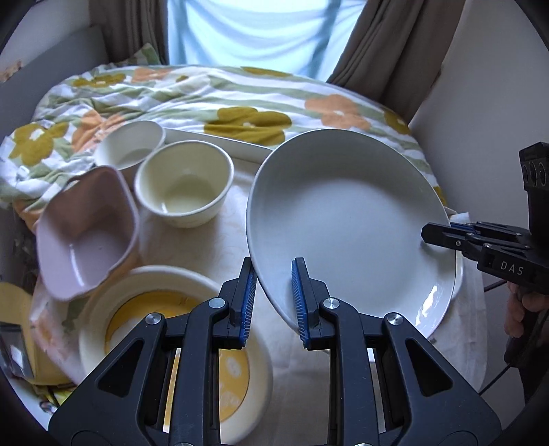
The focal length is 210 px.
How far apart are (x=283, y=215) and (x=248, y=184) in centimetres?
19.3

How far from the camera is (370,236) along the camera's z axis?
0.480ft

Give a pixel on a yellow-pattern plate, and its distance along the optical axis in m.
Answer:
(233, 374), 0.165 m

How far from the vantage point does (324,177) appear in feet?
0.53

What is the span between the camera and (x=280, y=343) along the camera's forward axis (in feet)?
0.67

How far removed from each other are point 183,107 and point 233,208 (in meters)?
0.69

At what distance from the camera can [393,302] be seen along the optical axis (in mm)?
125

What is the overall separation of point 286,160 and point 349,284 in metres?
0.10

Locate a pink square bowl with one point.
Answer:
(85, 233)

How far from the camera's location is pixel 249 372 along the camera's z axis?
0.17 metres

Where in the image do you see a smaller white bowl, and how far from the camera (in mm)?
(128, 147), 301 mm

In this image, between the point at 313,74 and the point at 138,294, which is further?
the point at 313,74

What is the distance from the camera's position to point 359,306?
122mm

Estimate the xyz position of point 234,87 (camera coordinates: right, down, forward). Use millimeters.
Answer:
(-192, -582, 861)

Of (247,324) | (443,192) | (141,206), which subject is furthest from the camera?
(443,192)

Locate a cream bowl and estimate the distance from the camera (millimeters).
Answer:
[183,189], 268 millimeters

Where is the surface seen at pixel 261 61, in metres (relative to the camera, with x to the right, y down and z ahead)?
(-0.083, -0.941, 1.082)

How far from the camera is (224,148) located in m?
0.33

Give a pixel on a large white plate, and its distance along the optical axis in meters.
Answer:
(347, 223), 0.148 meters

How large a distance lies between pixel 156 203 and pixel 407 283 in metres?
0.29

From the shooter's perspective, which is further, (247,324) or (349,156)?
(349,156)

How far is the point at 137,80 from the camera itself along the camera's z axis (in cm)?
79.8
